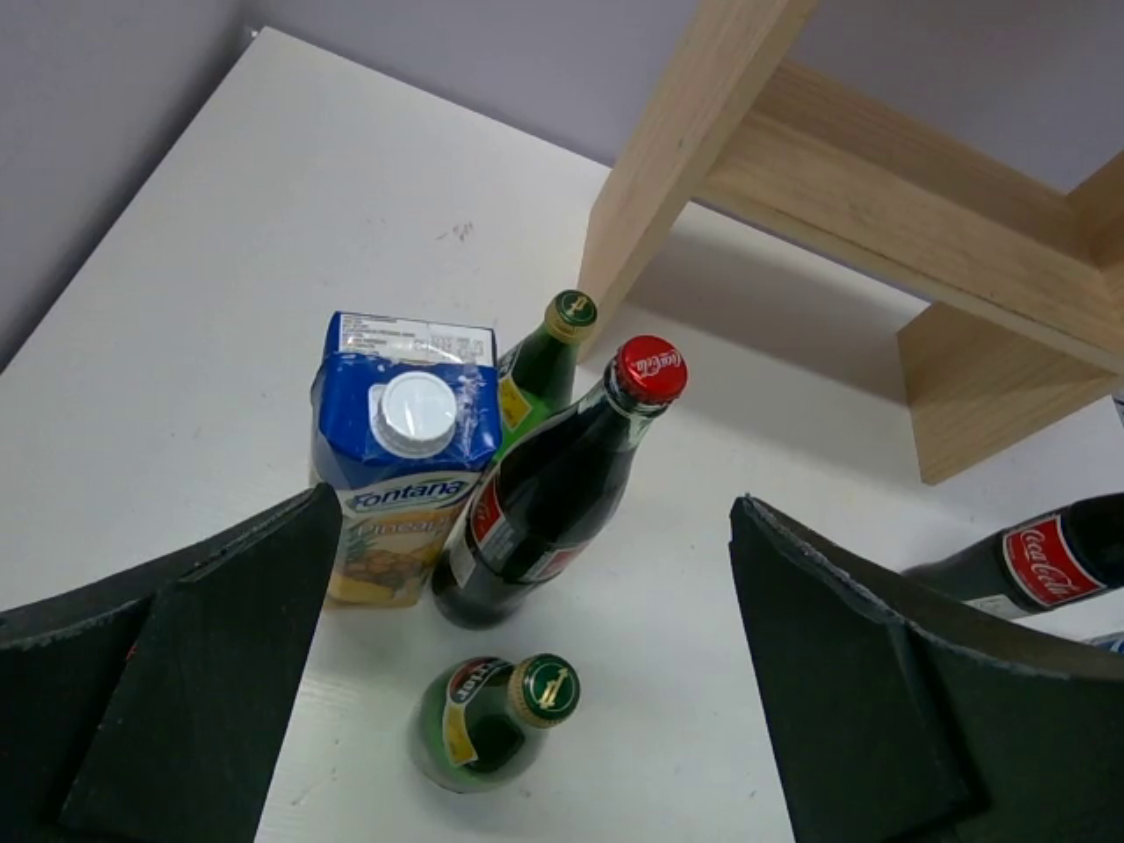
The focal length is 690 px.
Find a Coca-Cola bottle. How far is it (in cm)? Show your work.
Location: (1059, 557)
Opposite edges: (1011, 527), (1041, 611)
Span in pixels = sqrt((1041 - 1011)^2 + (611 - 527)^2) = 89 px
Actual span: about 6.1 cm
Depth = focal length * actual span / span in pixels = 690 * 6.1 / 89 = 47.3 cm
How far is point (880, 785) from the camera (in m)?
0.079
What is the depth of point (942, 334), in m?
0.721
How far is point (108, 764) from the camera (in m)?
0.075
